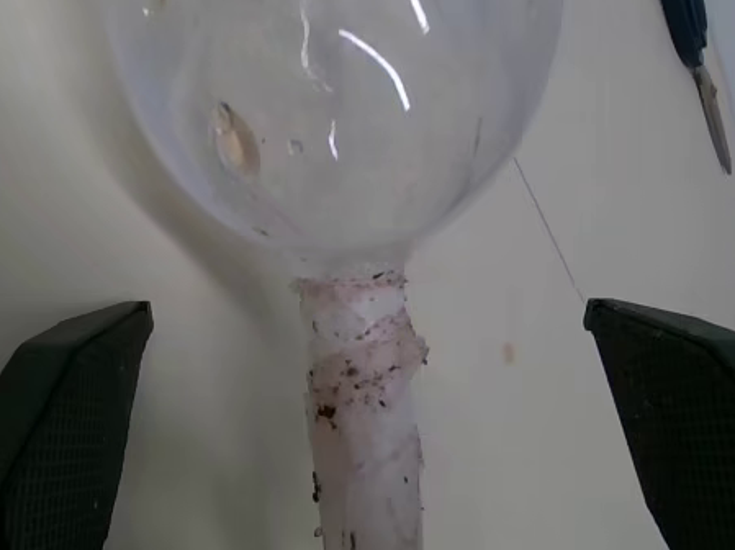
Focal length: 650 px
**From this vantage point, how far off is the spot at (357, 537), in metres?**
0.097 metres.

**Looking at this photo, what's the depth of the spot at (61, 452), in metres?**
0.065 metres.

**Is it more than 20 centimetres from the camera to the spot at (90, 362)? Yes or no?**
No.

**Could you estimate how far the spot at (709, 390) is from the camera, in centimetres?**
7.5 centimetres.

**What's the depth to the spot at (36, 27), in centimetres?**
9.3 centimetres.

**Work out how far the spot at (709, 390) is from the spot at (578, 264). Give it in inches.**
6.8 inches.

